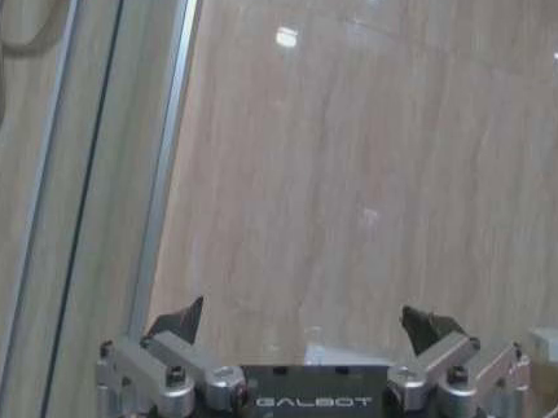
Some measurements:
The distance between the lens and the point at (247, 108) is 1.023 meters.
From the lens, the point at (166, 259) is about 1.002 meters away.
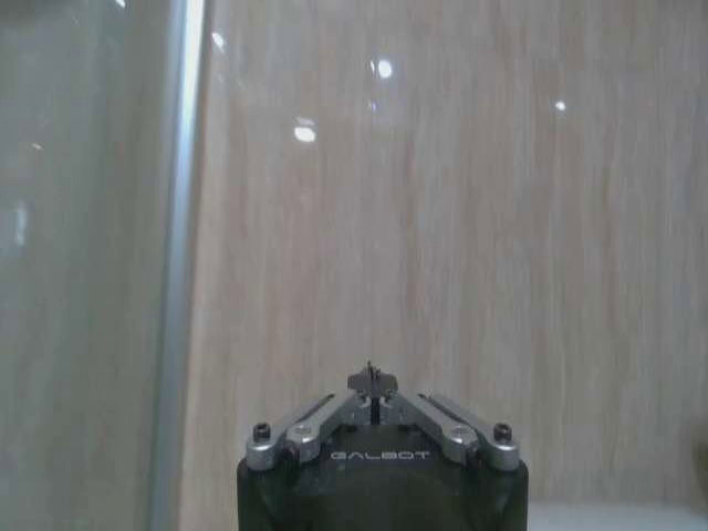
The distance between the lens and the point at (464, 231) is 0.597 meters.
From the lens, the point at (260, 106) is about 0.558 meters away.
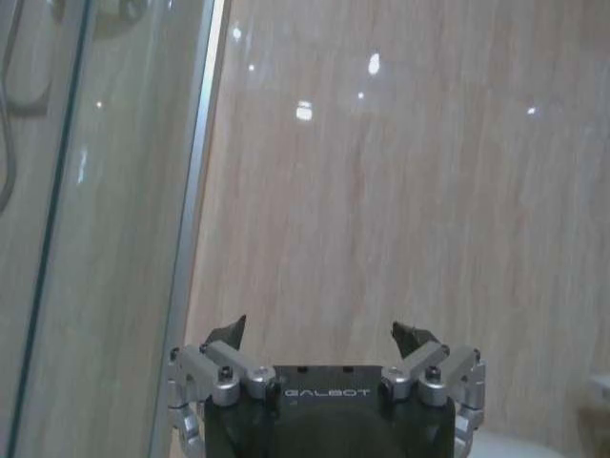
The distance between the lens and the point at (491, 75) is 0.752 meters.
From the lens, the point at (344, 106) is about 0.735 meters away.
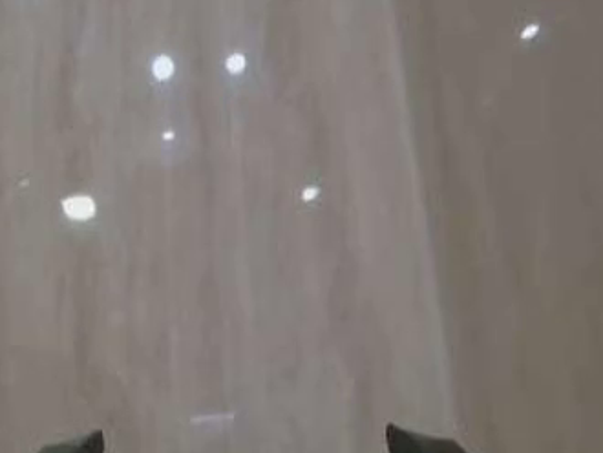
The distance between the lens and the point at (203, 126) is 0.508 meters.
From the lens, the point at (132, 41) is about 0.524 meters away.
